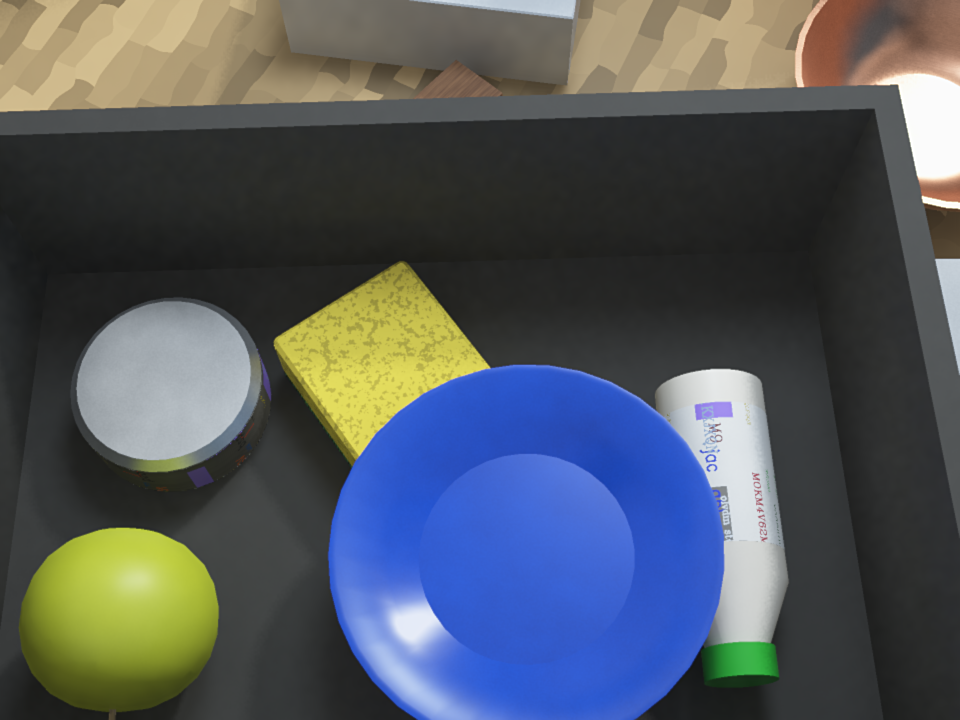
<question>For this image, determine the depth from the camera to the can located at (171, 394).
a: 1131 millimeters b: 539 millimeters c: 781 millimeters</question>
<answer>b</answer>
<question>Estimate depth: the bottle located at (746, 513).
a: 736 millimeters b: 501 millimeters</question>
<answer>b</answer>
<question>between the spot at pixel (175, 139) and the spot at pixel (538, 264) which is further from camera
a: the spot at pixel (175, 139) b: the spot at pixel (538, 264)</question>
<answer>b</answer>
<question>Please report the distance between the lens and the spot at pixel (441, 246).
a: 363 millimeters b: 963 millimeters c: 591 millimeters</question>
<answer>c</answer>
